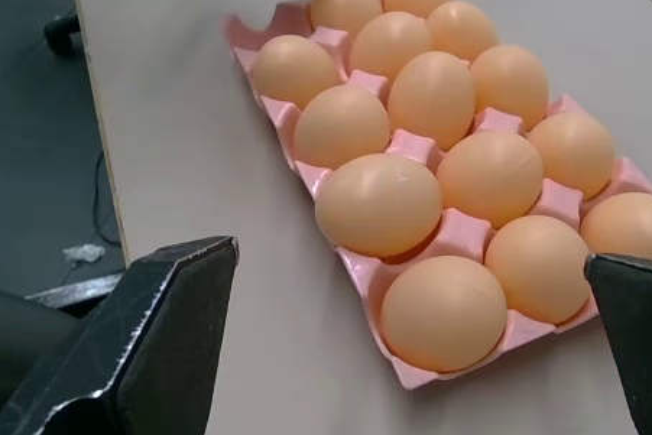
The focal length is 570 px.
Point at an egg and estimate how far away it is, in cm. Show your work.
Position in the image: (443, 311)
Endpoints: (380, 314), (506, 314)
Size in pixels = 506 - 380 = 126 px
Actual size ≈ 4.3 cm
Depth = focal length × actual size / size in pixels = 570 × 4.3 / 126 = 19.5 cm
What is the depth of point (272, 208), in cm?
26.7
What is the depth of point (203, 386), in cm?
8.1
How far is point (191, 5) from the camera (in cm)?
37.7
